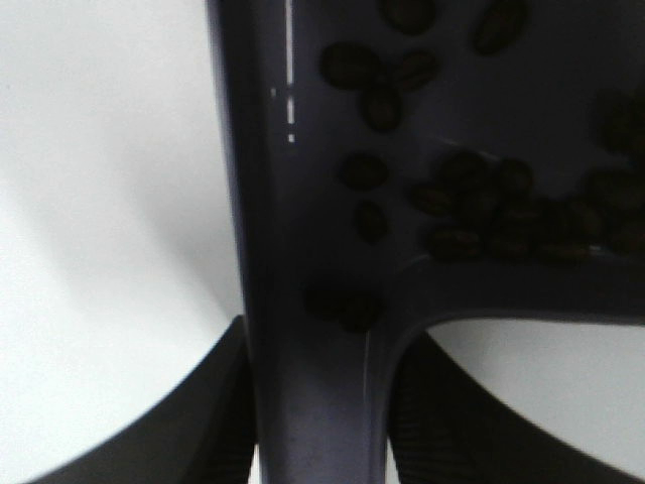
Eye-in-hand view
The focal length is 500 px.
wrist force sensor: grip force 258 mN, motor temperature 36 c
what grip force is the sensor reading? the grip force reads 258 mN.
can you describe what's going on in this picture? a dark grey scoop-like tool fills much of the view, with small dark brown pieces that look like coffee beans scattered on it. two black gripper fingers come in from the bottom around its narrow part. behind it is a plain pale surface with a soft shadow.
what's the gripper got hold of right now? the narrow part of a dark grey scoop-like tool
How far off is the coffee beans at (x=474, y=202) from whoever took this picture? Give it in cm. ~11.3 cm
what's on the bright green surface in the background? the background surface isn't green, it's a pale whitish grey.
How far does the camera sit from the point at (x=262, y=342)? Give it in cm. ~13.1 cm
